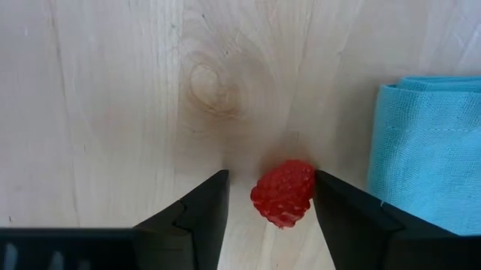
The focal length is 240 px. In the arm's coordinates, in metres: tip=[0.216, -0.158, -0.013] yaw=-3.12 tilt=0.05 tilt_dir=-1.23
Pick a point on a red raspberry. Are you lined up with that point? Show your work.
Red raspberry: at (283, 192)
Going straight down, the gripper lands at: (264, 179)
Error right in the image ≈ 0.007 m
Error up in the image ≈ 0.000 m
Image right, in the arm's axes = (cos(yaw), sin(yaw)) = (cos(-3.12), sin(-3.12)) = (-1.000, -0.022)
Image up, in the arm's axes = (-sin(yaw), cos(yaw)) = (0.022, -1.000)
Move = error right × image right + error up × image up = 0.007 × (-1.000, -0.022) + 0.000 × (0.022, -1.000) = (-0.007, 0.000) m
Goal = tip + move = (0.216, -0.158) + (-0.007, 0.000) = (0.209, -0.158) m
Length of the move = √((-0.007)² + 0.000²) = 0.007 m
Lined up (within 0.02 m)? 0.007 < 0.02, so yes
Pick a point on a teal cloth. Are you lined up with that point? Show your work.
Teal cloth: at (425, 153)
Going straight down, the gripper lands at: (264, 179)
Error right in the image ≈ 0.059 m
Error up in the image ≈ 0.018 m
Image right, in the arm's axes = (cos(yaw), sin(yaw)) = (cos(-3.12), sin(-3.12)) = (-1.000, -0.022)
Image up, in the arm's axes = (-sin(yaw), cos(yaw)) = (0.022, -1.000)
Move = error right × image right + error up × image up = 0.059 × (-1.000, -0.022) + 0.018 × (0.022, -1.000) = (-0.059, -0.019) m
Goal = tip + move = (0.216, -0.158) + (-0.059, -0.019) = (0.157, -0.177) m
Length of the move = √((-0.059)² + (-0.019)²) = 0.062 m
Lined up (within 0.02 m)? 0.062 ≥ 0.02, so no
